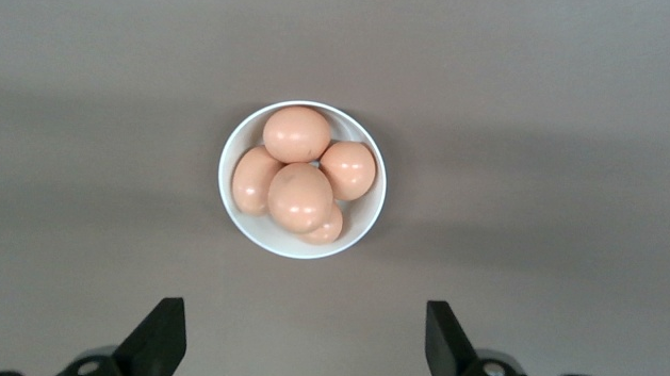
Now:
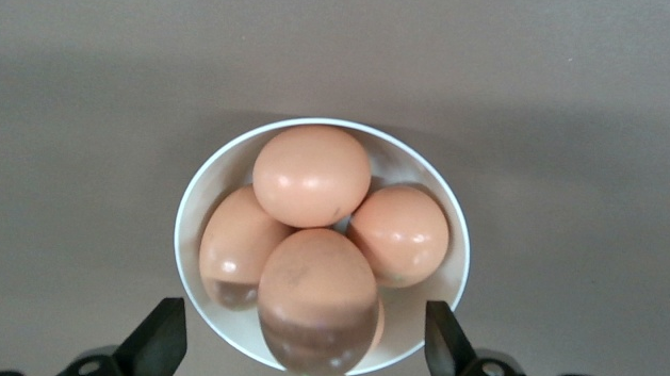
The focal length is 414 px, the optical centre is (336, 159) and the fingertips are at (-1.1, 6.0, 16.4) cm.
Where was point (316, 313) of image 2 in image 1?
[298, 197]
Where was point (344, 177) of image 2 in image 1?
[314, 134]
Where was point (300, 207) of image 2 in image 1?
[289, 149]
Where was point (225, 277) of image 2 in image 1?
[248, 197]
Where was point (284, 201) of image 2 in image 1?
[281, 147]
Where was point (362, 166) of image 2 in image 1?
[325, 129]
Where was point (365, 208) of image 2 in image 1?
[327, 152]
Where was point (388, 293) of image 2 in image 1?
[342, 205]
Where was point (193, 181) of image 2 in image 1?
[229, 140]
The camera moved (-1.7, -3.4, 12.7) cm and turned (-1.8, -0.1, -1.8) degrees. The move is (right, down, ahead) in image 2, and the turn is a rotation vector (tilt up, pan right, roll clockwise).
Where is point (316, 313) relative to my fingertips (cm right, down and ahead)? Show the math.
Same point in image 1: (298, 197)
Lens distortion: small
With the camera's turn undone = (298, 197) rotated by (1.8, 0.1, 1.8) degrees = (298, 183)
Shift in y = 183 - 313 = -130 px
Pixels from centre = 183 - 159 = 24 px
Depth = (focal length * move down - pixels from centre * move ahead) / shift = (414 * (-3.4) - 24 * 12.7) / (-130) = (-1407.6 - 304.8) / (-130) = -1712.4 / (-130) = 13.2 cm
Right of the camera = (x - centre x) * depth / focal length = (316 - 336) * 13.2 / 414 = -0.6 cm
Down from the camera = (y - centre y) * depth / focal length = (313 - 159) * 13.2 / 414 = 4.9 cm
From the fingertips = (right, down, depth) - fingertips = (-0.6, 4.9, 13.2) - (-1.1, 6.0, 16.4) = (0.5, -1.1, -3.2) cm
Between the fingers? maybe
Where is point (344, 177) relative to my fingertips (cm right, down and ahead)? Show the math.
Same point in image 1: (314, 134)
Lens distortion: small
With the camera's turn undone = (314, 134) rotated by (1.8, 0.1, 1.8) degrees = (316, 120)
Shift in y = 120 - 177 = -57 px
Pixels from centre = 120 - 159 = -39 px
Depth = (focal length * move down - pixels from centre * move ahead) / shift = (414 * (-3.4) - (-39) * 12.7) / (-57) = (-1407.6 - (-495.3)) / (-57) = -912.3 / (-57) = 16.0 cm
Right of the camera = (x - centre x) * depth / focal length = (344 - 336) * 16.0 / 414 = 0.3 cm
Down from the camera = (y - centre y) * depth / focal length = (177 - 159) * 16.0 / 414 = 0.7 cm
From the fingertips = (right, down, depth) - fingertips = (0.3, 0.7, 16.0) - (-1.1, 6.0, 16.4) = (1.4, -5.3, -0.4) cm
Between the fingers? no
